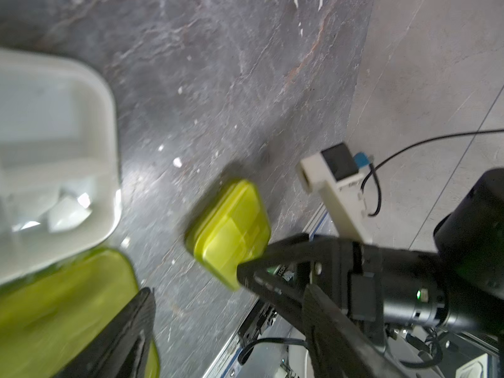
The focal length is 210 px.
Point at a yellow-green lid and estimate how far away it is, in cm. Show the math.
Pixel: (228, 237)
Edge pixels: (206, 268), (261, 201)
Apparent span = sqrt((261 - 206)^2 + (268 - 201)^2) = 87 px
Actual span: about 6.7 cm
Depth = focal length * actual span / apparent span = 210 * 6.7 / 87 = 16.2 cm
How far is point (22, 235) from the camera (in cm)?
7.3
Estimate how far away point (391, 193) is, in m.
0.470
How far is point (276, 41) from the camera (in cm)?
16.0
